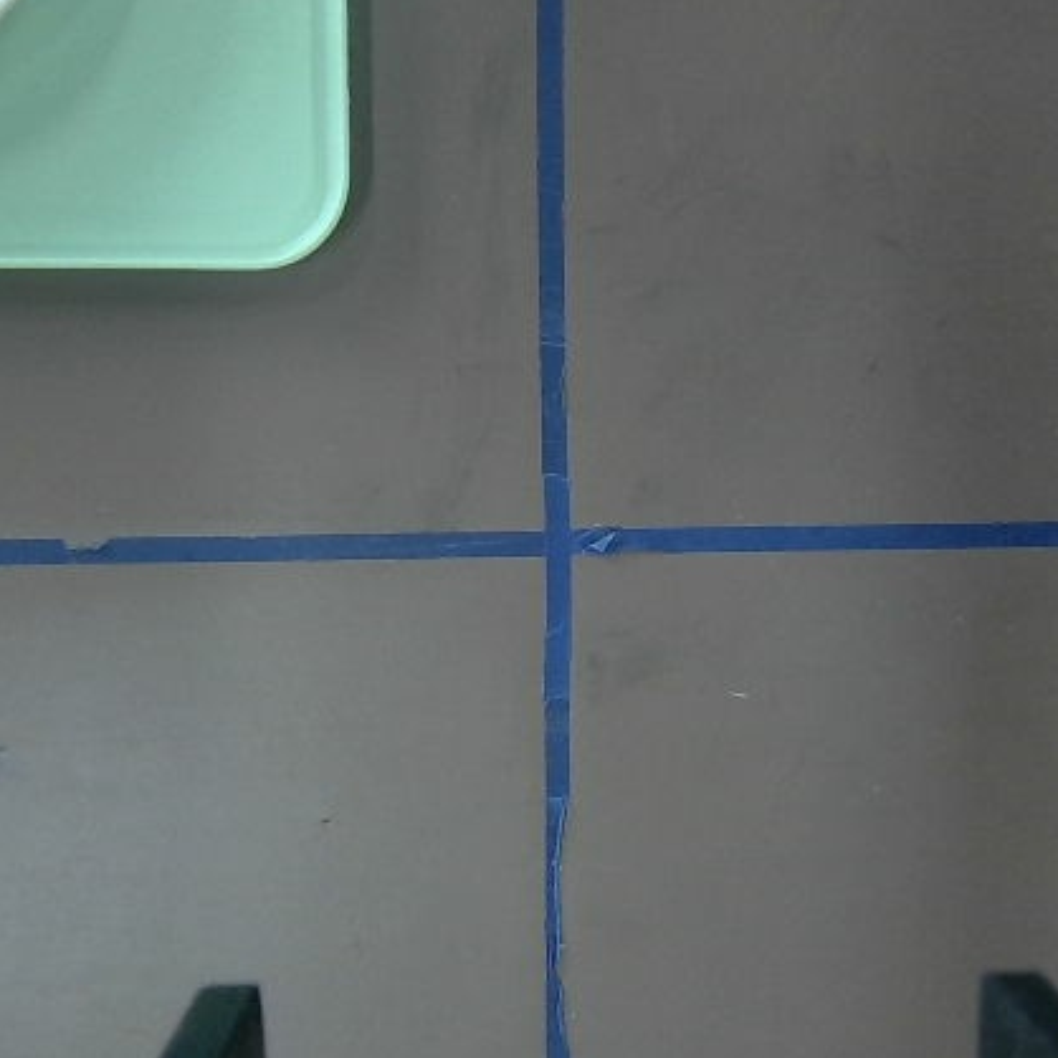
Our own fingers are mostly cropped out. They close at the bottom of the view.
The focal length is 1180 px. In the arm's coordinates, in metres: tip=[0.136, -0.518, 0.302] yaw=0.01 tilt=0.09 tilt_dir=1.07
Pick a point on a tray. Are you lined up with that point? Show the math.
Tray: at (148, 117)
Spot straight below the gripper: (532, 706)
Offset right in the picture: about -0.139 m
Offset up in the picture: about 0.228 m
Picture right, in the arm's axes = (cos(yaw), sin(yaw)) = (cos(0.01), sin(0.01)) = (1.000, 0.010)
Picture up, in the arm's axes = (-sin(yaw), cos(yaw)) = (-0.010, 1.000)
Move = offset right * picture right + offset up * picture up = -0.139 * (1.000, 0.010) + 0.228 * (-0.010, 1.000) = (-0.141, 0.227) m
New position = tip + move = (0.136, -0.518) + (-0.141, 0.227) = (-0.005, -0.291) m
Length of the move = sqrt((-0.141)^2 + 0.227^2) = 0.267 m
Lined up (within 0.02 m)? 0.267 >= 0.02, so no
